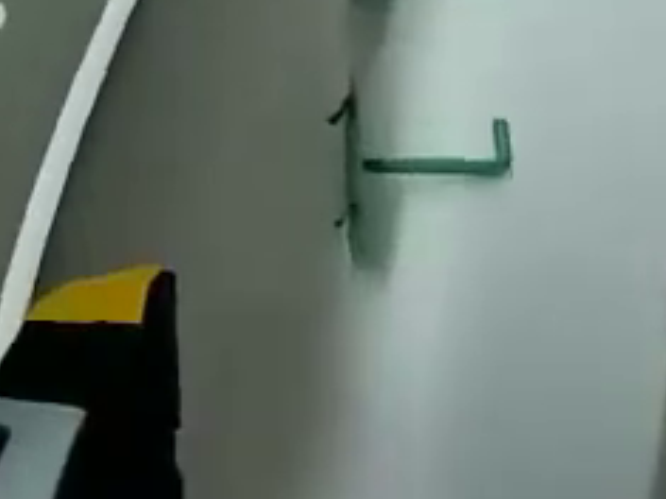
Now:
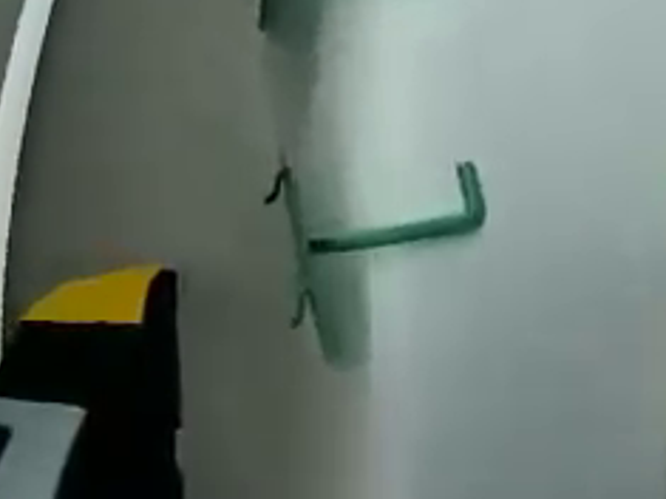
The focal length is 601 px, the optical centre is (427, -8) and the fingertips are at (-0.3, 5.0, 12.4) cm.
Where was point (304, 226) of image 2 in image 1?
[357, 149]
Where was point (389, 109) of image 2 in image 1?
[444, 67]
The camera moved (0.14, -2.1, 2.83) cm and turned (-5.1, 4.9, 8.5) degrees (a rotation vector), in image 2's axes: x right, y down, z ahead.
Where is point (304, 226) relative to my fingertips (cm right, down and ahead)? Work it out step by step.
Same point in image 1: (357, 149)
Lens distortion: too large to triangulate
Depth by eye: about 12.5 cm
Right of the camera: about -2.7 cm
Down from the camera: about 5.2 cm
Offset = (right, down, depth) - fingertips = (-2.7, 5.2, 12.5) - (-0.3, 5.0, 12.4) = (-2.4, 0.2, 0.1) cm
Between the fingers? maybe
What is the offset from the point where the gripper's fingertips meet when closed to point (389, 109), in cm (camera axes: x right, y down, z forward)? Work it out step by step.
Same point in image 1: (444, 67)
Lens distortion: small
Without the rotation = (444, 67) rotated by (5.1, -4.9, -8.5) degrees = (400, 14)
Shift in y = 14 - 109 = -95 px
Pixels from centre = 14 - (-8) = 22 px
Depth = (focal length * move down - pixels from centre * move ahead) / shift = (601 * (-2.1) - 22 * 2.83) / (-95) = (-1262.1 - 62.26) / (-95) = -1324.36 / (-95) = 13.9 cm
Right of the camera = (x - centre x) * depth / focal length = (389 - 427) * 13.9 / 601 = -0.9 cm
Down from the camera = (y - centre y) * depth / focal length = (109 - (-8)) * 13.9 / 601 = 2.7 cm
Offset = (right, down, depth) - fingertips = (-0.9, 2.7, 13.9) - (-0.3, 5.0, 12.4) = (-0.6, -2.3, 1.5) cm
Between the fingers? no
